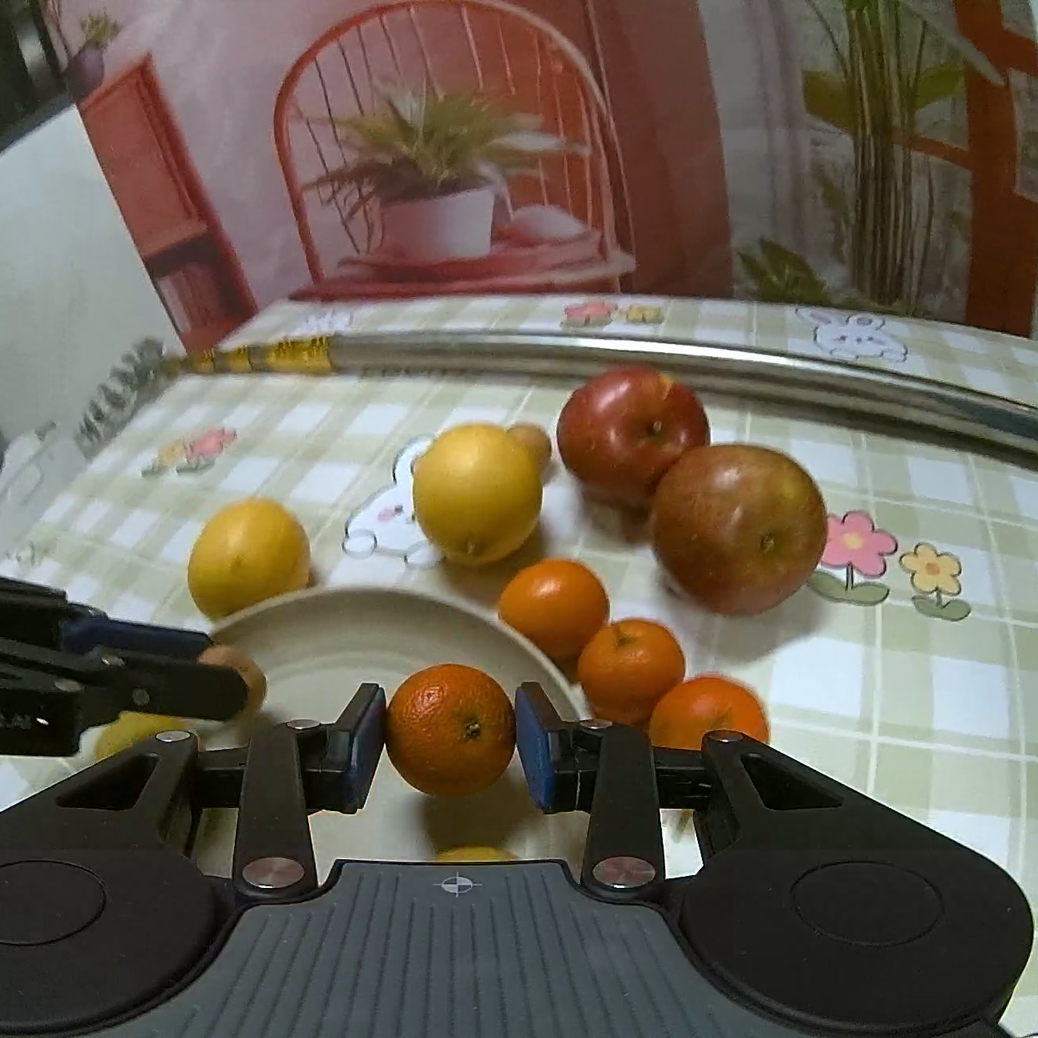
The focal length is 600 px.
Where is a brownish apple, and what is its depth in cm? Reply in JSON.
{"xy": [737, 513], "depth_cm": 18.3}
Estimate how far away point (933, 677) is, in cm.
16.5
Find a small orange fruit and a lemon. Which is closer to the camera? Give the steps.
Small orange fruit: pixel (448, 726), depth ≈ 12.9 cm
Lemon: pixel (475, 492), depth ≈ 22.9 cm
Depths: 12.9 < 22.9
Closer: small orange fruit
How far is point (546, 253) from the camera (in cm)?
61.7
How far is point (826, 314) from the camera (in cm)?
35.9
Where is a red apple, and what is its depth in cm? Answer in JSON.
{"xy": [626, 423], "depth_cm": 23.2}
